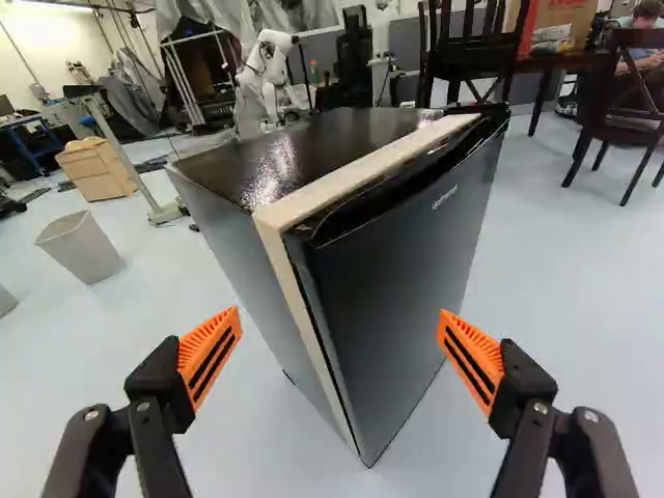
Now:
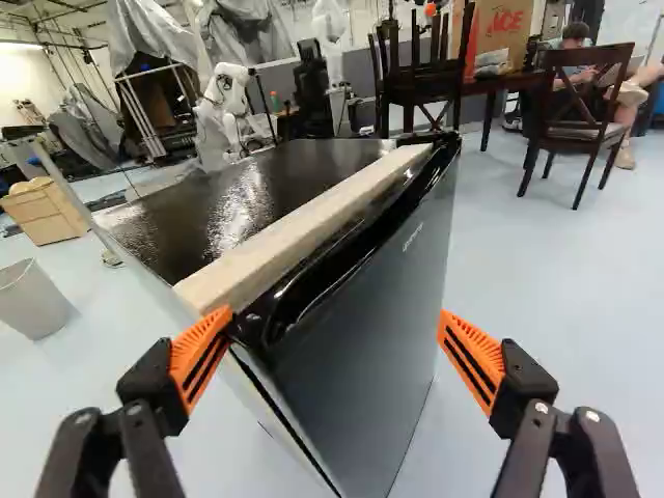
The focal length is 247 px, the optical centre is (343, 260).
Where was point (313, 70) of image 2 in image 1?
[357, 39]
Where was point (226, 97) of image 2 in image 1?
[267, 65]
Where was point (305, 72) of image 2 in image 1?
[348, 41]
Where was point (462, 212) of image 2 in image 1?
[498, 198]
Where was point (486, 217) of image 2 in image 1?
[523, 206]
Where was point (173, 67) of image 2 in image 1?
[216, 34]
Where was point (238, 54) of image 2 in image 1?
[281, 21]
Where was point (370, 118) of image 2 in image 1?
[412, 94]
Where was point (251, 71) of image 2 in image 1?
[294, 38]
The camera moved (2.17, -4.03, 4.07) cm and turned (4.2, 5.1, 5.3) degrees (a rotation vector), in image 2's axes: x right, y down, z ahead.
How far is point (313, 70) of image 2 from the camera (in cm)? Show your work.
Match in image 1: (357, 39)
Lens distortion: small
With the camera's turn undone = (357, 39) rotated by (-4.2, -5.1, -5.3) degrees = (316, 70)
Parallax in x = 316 - 313 = 3 px, too small to triangulate
Depth ≈ 209.9 cm
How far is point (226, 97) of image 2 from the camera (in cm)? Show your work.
Match in image 1: (267, 65)
Lens distortion: small
With the camera's turn undone = (267, 65) rotated by (-4.2, -5.1, -5.3) degrees = (230, 95)
Parallax in x = 230 - 226 = 4 px, too small to triangulate
Depth ≈ 210.6 cm
